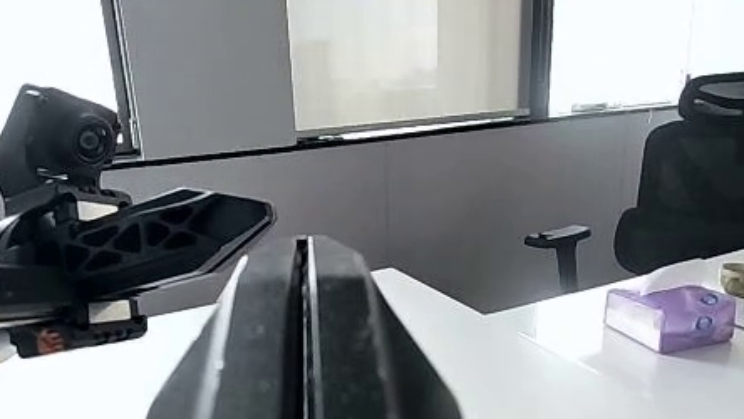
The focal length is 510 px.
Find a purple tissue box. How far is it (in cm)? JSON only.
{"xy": [686, 317], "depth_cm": 65.6}
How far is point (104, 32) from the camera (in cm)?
139.3
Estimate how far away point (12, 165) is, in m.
0.251
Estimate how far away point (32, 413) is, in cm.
62.2
